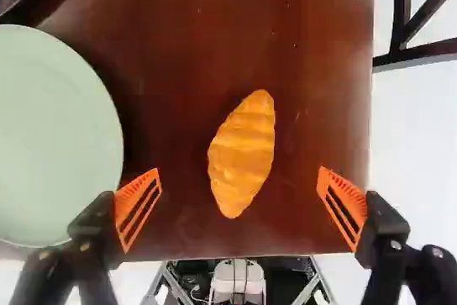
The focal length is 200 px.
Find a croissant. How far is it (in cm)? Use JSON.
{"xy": [240, 152], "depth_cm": 19.1}
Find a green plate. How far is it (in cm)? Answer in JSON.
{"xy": [42, 142], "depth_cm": 22.1}
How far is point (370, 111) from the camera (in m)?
0.22
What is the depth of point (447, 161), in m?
0.97
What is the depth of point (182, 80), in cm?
22.4
